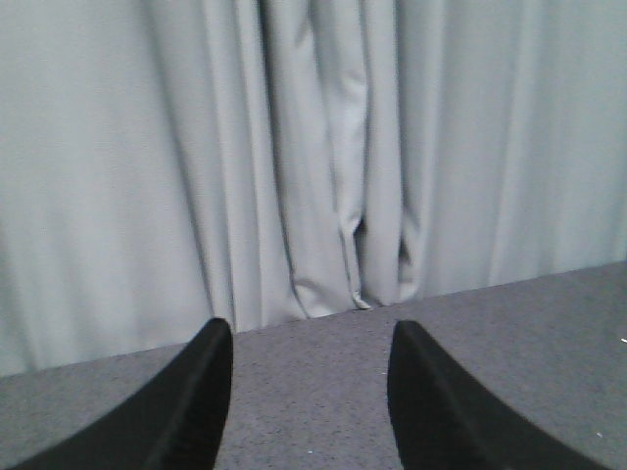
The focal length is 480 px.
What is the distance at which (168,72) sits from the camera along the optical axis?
504 mm

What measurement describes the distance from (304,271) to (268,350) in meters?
0.105

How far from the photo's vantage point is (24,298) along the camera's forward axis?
1.725 feet

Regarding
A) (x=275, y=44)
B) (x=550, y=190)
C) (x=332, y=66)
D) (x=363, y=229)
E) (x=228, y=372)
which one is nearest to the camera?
(x=228, y=372)

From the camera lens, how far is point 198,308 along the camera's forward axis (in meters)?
0.582

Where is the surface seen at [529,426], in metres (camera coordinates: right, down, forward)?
(0.033, 0.033, 0.075)

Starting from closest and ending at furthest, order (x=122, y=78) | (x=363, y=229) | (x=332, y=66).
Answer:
1. (x=122, y=78)
2. (x=332, y=66)
3. (x=363, y=229)

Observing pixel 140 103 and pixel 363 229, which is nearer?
pixel 140 103

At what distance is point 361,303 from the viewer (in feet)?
2.140

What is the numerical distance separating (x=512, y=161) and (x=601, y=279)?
25.7 cm

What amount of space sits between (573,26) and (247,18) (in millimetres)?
436

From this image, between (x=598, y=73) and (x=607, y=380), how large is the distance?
399 millimetres

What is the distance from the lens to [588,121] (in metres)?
0.689

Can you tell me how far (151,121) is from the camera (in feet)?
1.593

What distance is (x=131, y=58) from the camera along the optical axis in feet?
1.501

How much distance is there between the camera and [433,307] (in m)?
0.666

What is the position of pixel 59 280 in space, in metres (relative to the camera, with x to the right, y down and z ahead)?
(-0.277, 0.071, 0.530)

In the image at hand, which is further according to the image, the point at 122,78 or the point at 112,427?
the point at 122,78

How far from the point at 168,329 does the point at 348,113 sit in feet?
1.081

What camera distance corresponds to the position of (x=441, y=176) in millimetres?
672

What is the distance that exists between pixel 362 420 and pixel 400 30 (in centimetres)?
42.6

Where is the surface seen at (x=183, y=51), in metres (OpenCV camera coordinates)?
(-0.133, -0.168, 0.497)

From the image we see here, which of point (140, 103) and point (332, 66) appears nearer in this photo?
point (140, 103)
